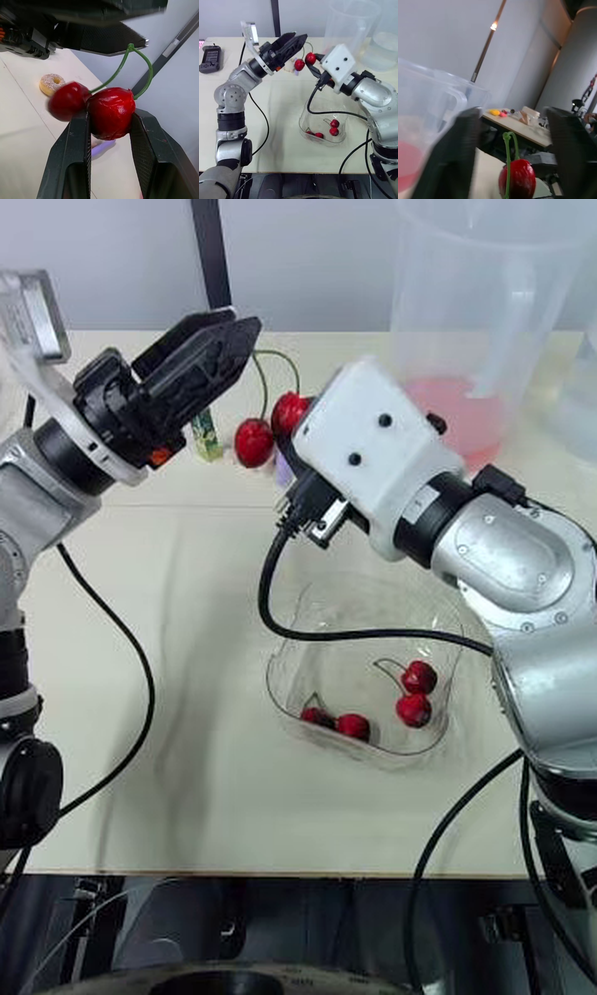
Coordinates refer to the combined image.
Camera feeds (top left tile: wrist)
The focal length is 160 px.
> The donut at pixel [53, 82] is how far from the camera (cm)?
45.4 cm
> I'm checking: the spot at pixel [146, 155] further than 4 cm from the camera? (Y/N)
Y
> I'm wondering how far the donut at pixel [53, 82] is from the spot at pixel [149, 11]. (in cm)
41.7 cm
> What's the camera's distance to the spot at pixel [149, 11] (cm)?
6.4 cm
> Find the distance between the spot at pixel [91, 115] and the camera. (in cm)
8.8 cm
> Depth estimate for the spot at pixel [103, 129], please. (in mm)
85 mm
